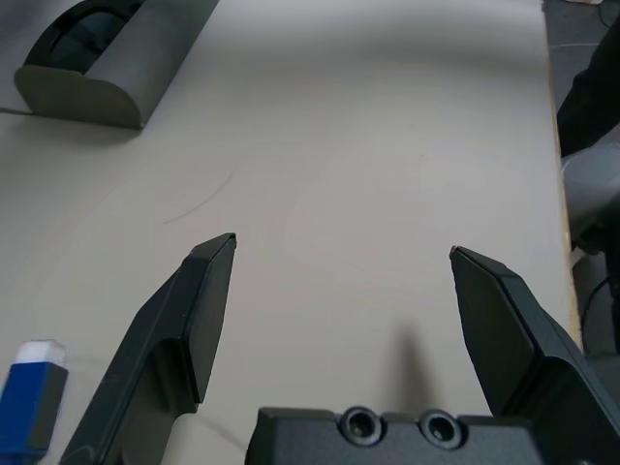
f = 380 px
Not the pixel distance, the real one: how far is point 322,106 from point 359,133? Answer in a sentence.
A string stretched from point 322,106 to point 359,133 would measure 2.8 cm.
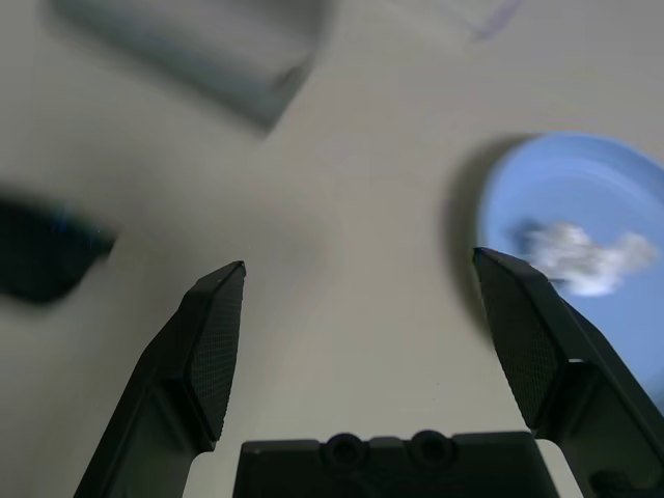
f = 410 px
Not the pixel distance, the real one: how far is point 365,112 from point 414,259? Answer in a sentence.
A string stretched from point 365,112 to point 414,259 would measure 11.5 cm.
